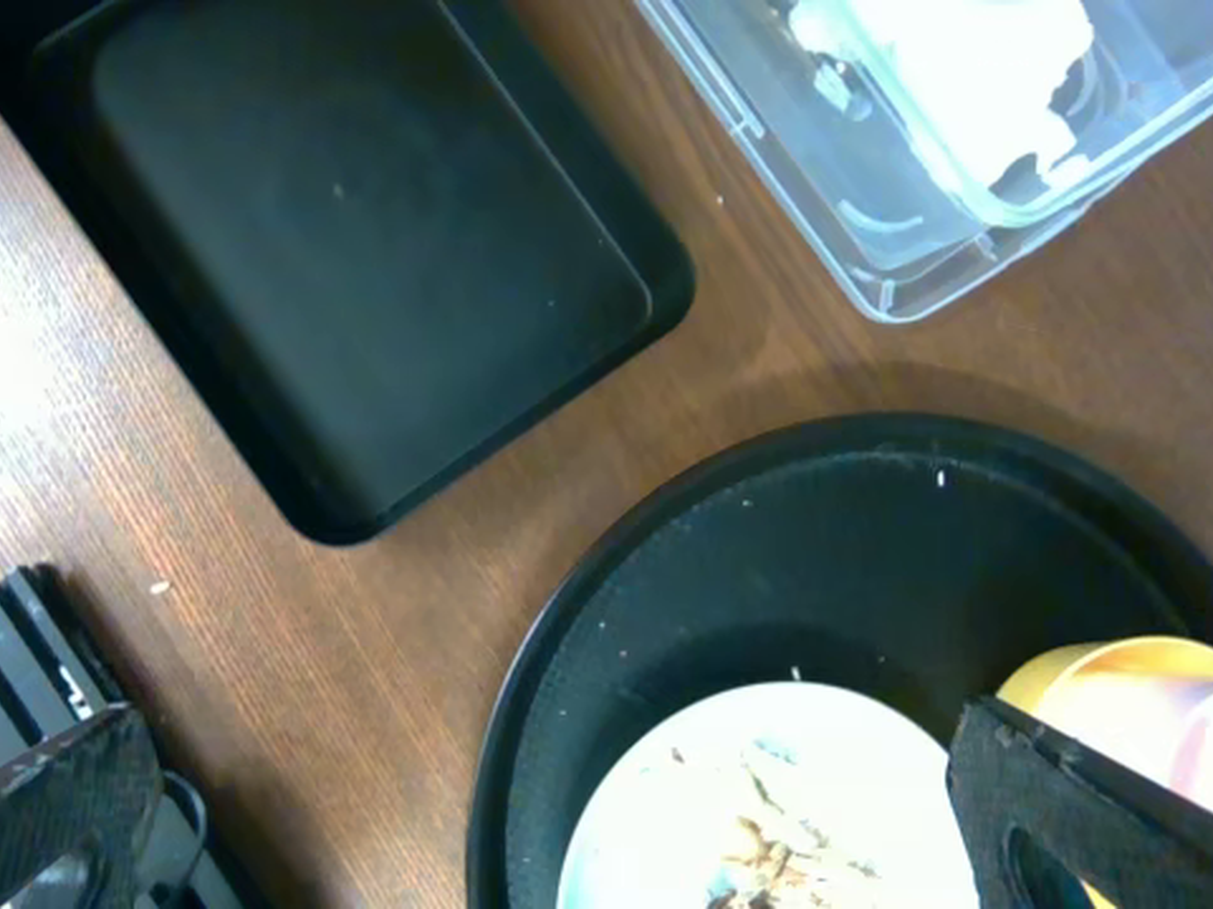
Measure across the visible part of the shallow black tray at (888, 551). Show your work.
True size ≈ 30.7 cm
Edge pixels: (490, 725), (1157, 512)
Apparent size = √((1157 − 490)² + (725 − 512)²) = 700 px
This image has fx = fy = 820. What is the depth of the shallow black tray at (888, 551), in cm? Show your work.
Depth = focal length × true size / apparent size = 820 × 30.7 / 700 = 36.0 cm
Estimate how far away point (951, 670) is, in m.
0.364
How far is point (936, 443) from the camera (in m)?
0.363
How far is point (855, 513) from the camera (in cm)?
36.5
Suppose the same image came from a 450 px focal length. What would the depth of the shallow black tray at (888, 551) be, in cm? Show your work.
Depth = focal length × true size / apparent size = 450 × 30.7 / 700 = 19.7 cm
